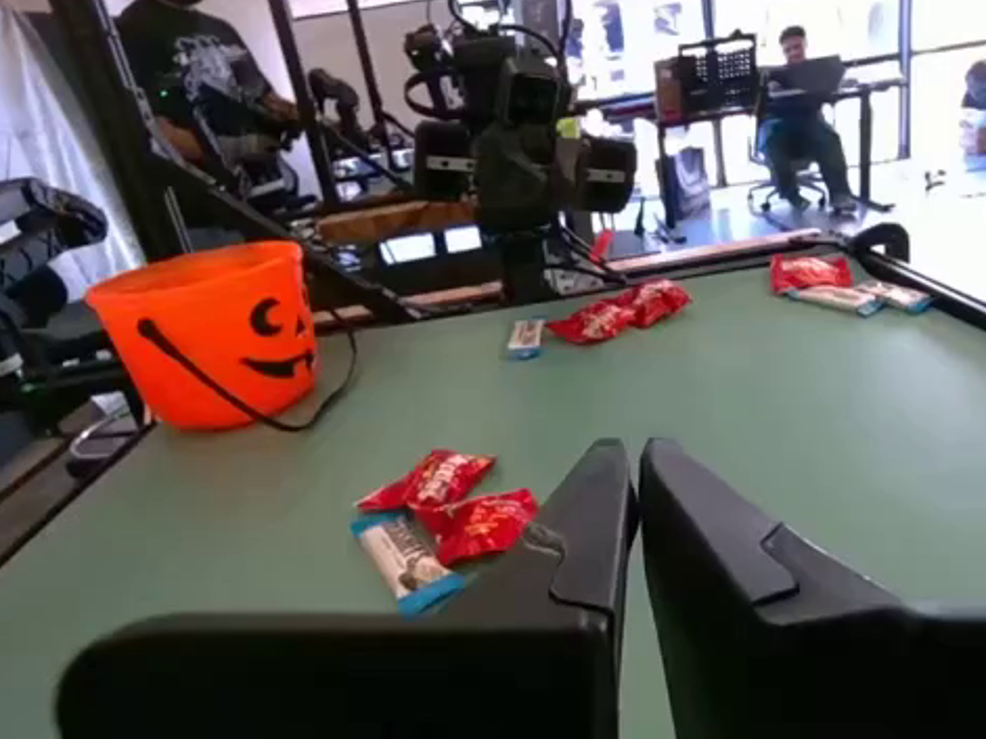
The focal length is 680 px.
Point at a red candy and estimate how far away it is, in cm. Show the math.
Location: (798, 271)
Edges: (771, 274), (850, 274)
Size in pixels = 850 - 771 = 79 px
Real size ≈ 7.7 cm
Depth = focal length * real size / size in pixels = 680 * 7.7 / 79 = 66.3 cm
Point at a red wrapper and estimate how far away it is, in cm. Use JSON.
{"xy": [478, 526], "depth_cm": 38.3}
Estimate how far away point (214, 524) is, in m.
0.439
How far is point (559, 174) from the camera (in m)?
0.575
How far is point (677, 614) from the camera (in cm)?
8.2
